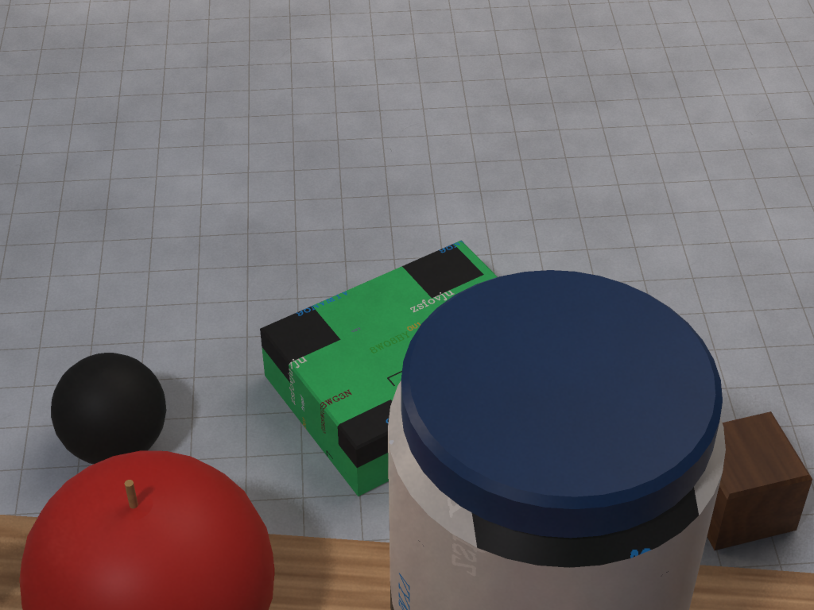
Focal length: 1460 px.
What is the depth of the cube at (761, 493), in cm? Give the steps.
Physical span ≈ 4.3 cm
Edge pixels: (755, 540), (772, 414)
Span in pixels = sqrt((772 - 755)^2 + (540 - 414)^2) = 127 px
Depth = focal length * physical span / span in pixels = 1460 * 4.3 / 127 = 49.4 cm
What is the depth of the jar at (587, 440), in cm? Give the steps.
Physical span ≈ 8.5 cm
Edge pixels: (388, 440), (724, 440)
Span in pixels = 724 - 388 = 336 px
Depth = focal length * physical span / span in pixels = 1460 * 8.5 / 336 = 36.9 cm
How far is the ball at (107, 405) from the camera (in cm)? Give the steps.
Physical span ≈ 3.9 cm
Edge pixels: (51, 419), (163, 392)
Span in pixels = sqrt((163 - 51)^2 + (419 - 392)^2) = 115 px
Depth = focal length * physical span / span in pixels = 1460 * 3.9 / 115 = 49.5 cm
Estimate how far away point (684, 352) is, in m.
0.364
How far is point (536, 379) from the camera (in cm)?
35.8
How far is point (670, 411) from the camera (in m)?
0.350
